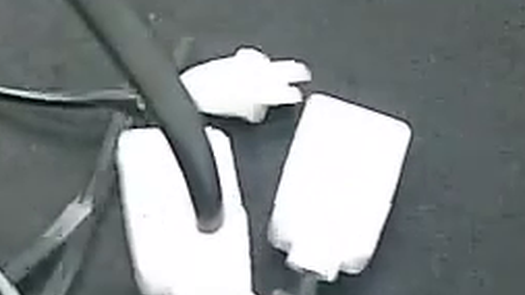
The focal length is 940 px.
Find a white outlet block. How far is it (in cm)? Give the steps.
Location: (337, 185)
Edges: (281, 172), (391, 209)
Size in pixels = √((391 − 281)² + (209 − 172)²) = 116 px
Physical size ≈ 3.5 cm
Depth = focal length × physical size / size in pixels = 940 × 3.5 / 116 = 28.4 cm
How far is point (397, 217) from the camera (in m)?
0.301
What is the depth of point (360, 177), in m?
0.283
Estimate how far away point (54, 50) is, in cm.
31.4
